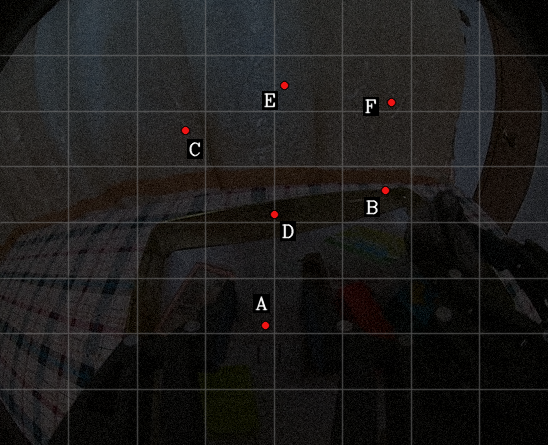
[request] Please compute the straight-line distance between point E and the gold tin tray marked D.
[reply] 16 cm
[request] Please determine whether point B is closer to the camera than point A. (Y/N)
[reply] N
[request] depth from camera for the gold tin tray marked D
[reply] 20 cm
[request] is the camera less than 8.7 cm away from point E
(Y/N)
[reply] N
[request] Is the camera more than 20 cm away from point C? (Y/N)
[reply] Y
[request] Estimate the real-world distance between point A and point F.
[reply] 33 cm
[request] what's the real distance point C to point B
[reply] 26 cm
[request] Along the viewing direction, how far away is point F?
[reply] 22 cm
